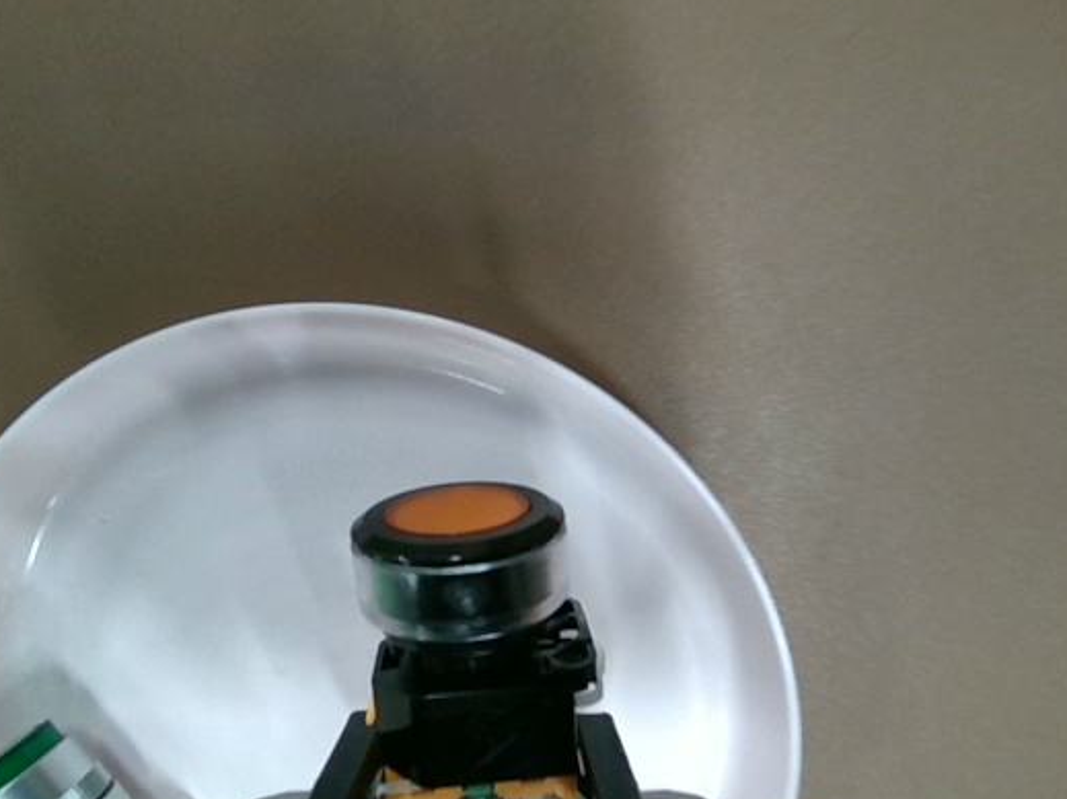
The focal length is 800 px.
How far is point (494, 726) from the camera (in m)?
0.126
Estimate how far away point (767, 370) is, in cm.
16.3
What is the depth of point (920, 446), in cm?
16.5
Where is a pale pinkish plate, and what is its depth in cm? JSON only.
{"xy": [184, 500], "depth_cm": 16.9}
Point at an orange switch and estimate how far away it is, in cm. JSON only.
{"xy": [457, 582], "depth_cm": 12.0}
